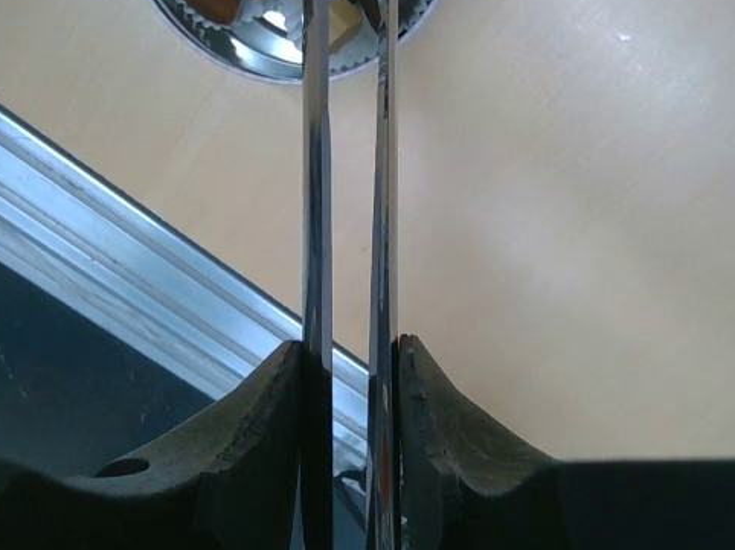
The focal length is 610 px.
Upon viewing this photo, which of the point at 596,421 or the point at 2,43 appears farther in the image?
the point at 596,421

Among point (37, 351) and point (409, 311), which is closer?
point (409, 311)

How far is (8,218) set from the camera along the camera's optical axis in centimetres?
36.0

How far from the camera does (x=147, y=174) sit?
0.343 m

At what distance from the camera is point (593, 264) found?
1.144 feet

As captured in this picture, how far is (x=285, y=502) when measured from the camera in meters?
0.106

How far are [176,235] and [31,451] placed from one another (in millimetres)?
222

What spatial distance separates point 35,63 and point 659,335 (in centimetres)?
39.0

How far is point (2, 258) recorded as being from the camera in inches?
14.63

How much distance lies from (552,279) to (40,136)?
304mm

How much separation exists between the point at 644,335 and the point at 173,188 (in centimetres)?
29.6

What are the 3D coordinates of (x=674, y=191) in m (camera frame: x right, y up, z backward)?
(0.168, 0.046, -0.325)

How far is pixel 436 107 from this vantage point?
314 millimetres

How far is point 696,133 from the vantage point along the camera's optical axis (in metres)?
0.310

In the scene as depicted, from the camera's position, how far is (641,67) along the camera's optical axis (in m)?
0.297

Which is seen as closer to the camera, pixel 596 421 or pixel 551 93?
pixel 551 93

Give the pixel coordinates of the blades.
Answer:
(317, 211)

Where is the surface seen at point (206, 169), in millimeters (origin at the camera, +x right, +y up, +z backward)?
(-90, 59, -340)
